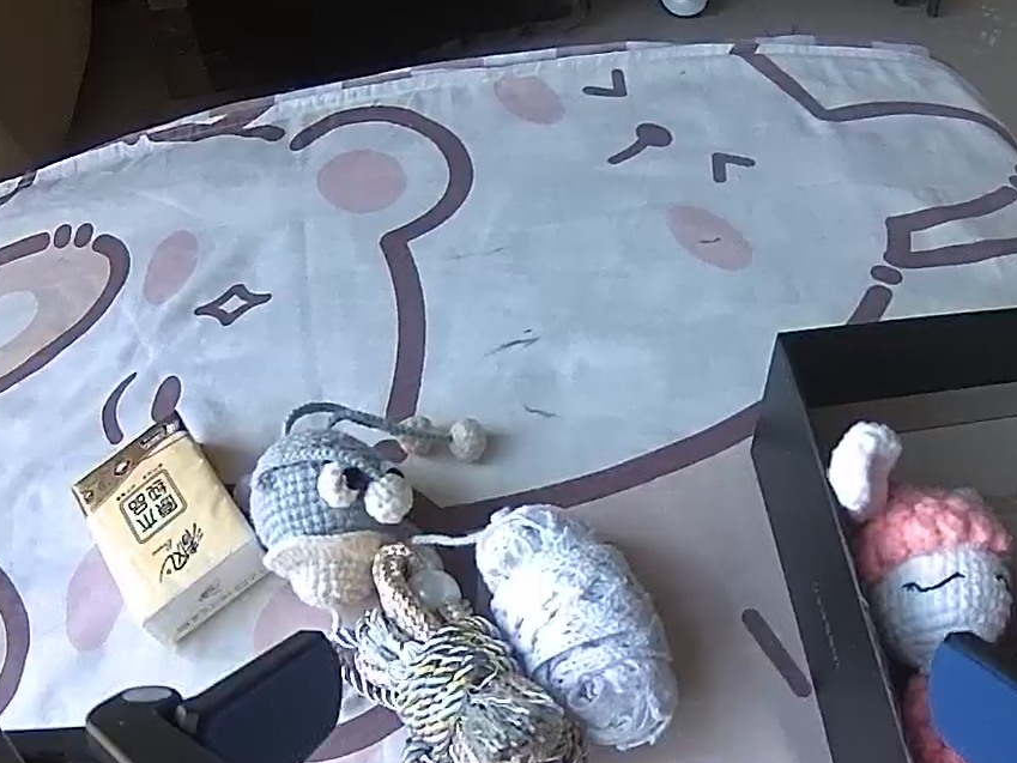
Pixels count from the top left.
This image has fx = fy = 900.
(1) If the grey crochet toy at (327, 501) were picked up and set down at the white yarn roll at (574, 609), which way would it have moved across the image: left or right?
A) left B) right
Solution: B)
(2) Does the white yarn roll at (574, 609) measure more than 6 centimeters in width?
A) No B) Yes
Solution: A)
